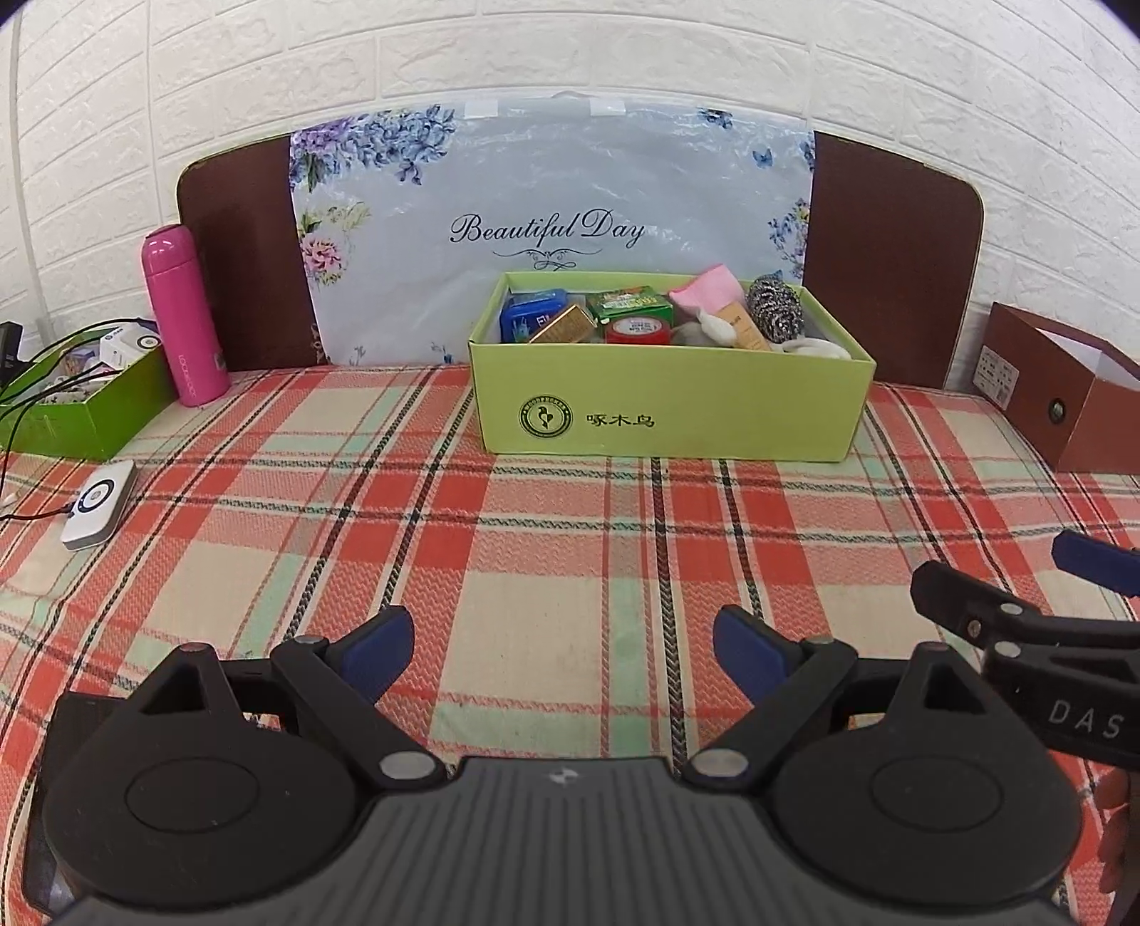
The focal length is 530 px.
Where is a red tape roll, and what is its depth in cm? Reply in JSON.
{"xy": [638, 330], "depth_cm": 36.3}
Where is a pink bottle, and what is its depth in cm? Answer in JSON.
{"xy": [184, 314], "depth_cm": 42.0}
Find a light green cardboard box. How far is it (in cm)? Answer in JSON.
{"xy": [670, 407], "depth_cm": 34.7}
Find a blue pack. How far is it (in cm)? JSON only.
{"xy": [526, 318], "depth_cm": 40.9}
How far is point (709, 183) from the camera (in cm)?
39.5
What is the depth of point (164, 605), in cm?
26.0
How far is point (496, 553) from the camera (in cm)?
30.8
